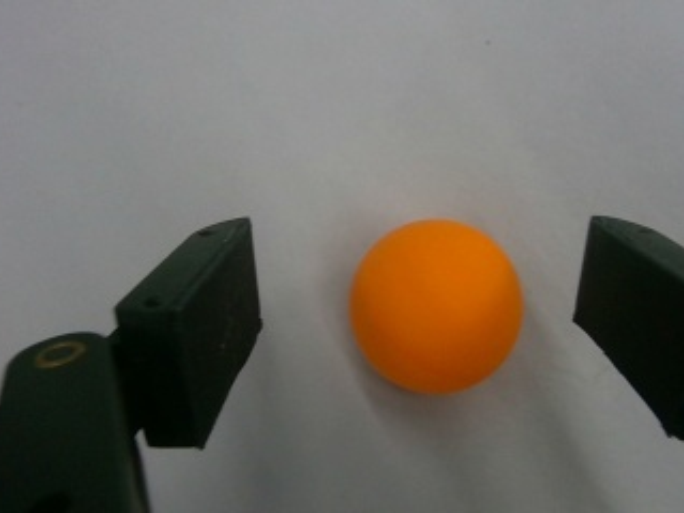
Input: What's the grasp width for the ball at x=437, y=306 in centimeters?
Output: 3.9cm
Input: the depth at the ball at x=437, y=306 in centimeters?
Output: 9.9cm
